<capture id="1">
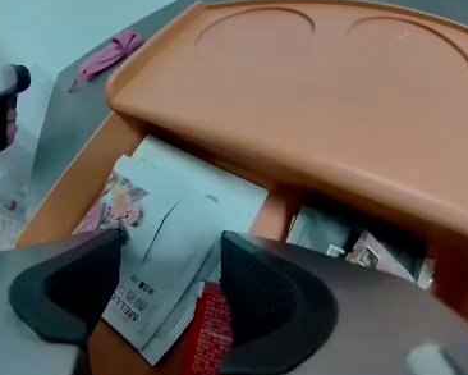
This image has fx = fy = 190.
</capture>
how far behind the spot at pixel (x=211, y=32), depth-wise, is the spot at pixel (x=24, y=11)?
1.7 in.
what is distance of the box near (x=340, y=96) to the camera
3.2 in.
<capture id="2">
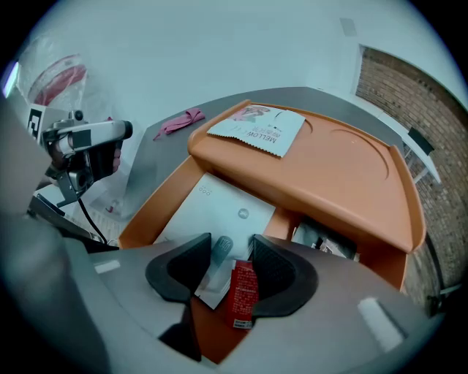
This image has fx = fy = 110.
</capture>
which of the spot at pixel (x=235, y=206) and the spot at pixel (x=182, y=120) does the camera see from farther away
The spot at pixel (x=182, y=120).
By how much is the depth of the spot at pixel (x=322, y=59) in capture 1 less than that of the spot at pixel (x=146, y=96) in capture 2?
10.2 in.
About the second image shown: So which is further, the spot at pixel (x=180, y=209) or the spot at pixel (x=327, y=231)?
The spot at pixel (x=180, y=209).
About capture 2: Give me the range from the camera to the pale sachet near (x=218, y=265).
3.9 in.
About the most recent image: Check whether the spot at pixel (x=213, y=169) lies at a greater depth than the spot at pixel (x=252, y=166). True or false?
True.
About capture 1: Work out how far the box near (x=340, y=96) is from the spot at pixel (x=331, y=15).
3.2 in.
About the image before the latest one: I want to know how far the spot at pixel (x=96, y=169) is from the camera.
4.5 in.
